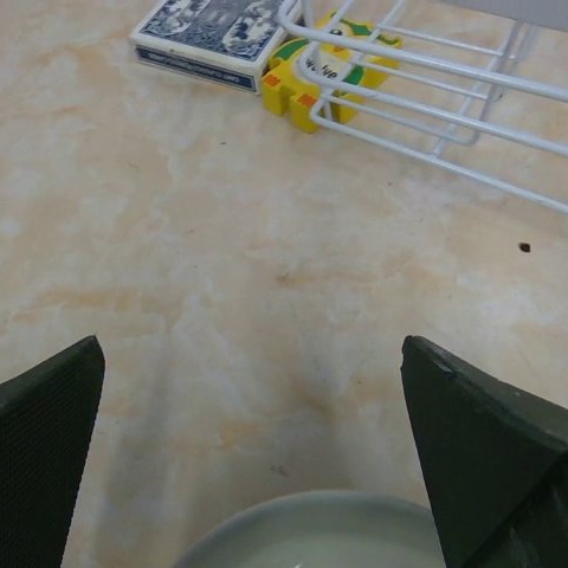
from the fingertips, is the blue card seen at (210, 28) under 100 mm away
no
